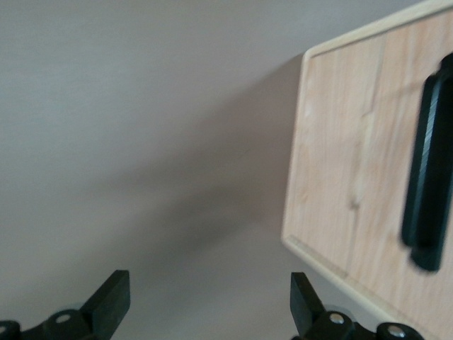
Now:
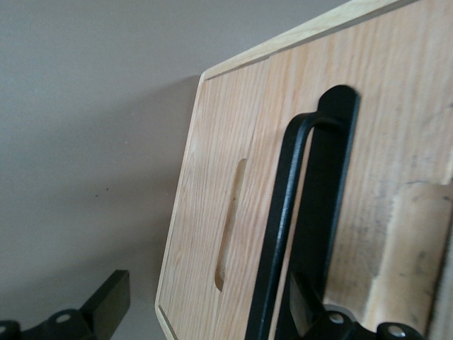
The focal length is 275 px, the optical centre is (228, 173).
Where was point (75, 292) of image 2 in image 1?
[235, 221]
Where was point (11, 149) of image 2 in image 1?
[193, 122]
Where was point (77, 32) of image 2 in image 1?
[225, 30]
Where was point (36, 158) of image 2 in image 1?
[206, 126]
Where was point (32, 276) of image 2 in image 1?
[210, 209]
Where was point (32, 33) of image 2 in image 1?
[199, 37]
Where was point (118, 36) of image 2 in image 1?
[251, 27]
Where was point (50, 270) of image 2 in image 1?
[220, 205]
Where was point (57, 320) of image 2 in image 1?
on the gripper
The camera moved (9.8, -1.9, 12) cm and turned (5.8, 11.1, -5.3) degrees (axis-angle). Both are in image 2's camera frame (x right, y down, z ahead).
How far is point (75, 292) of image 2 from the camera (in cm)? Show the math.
Same point in image 1: (235, 221)
Lens distortion: small
With the camera's turn undone = (235, 221) rotated by (-5.8, -11.1, 5.3) degrees = (175, 249)
Shift in x = 175 − 75 = 100 px
Pixels from centre = 175 − 228 = -53 px
Depth = (focal length × move right − pixels from centre × move ahead) ÷ shift = (275 × 9.8 − (-53) × 12) ÷ 100 = (2695 − (-636)) ÷ 100 = 3331 ÷ 100 = 33.3 cm
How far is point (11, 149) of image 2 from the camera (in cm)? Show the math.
Same point in image 1: (193, 122)
Lens distortion: small
With the camera's turn undone = (193, 122) rotated by (-5.8, -11.1, 5.3) degrees = (142, 143)
Shift in x = 142 − 11 = 131 px
Pixels from centre = 142 − 228 = -86 px
Depth = (focal length × move right − pixels from centre × move ahead) ÷ shift = (275 × 9.8 − (-86) × 12) ÷ 131 = (2695 − (-1032)) ÷ 131 = 3727 ÷ 131 = 28.5 cm
